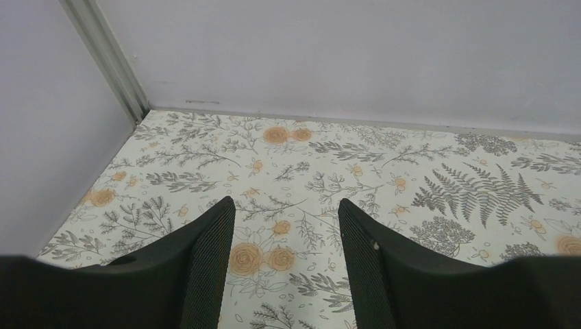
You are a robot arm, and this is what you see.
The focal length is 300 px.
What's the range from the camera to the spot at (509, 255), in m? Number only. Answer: 0.313
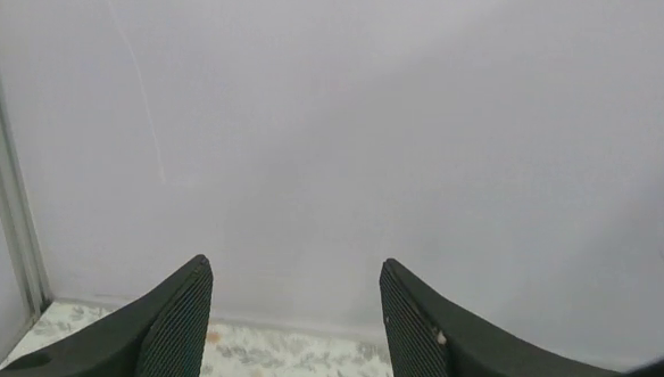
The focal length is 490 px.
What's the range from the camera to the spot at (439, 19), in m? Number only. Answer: 0.585
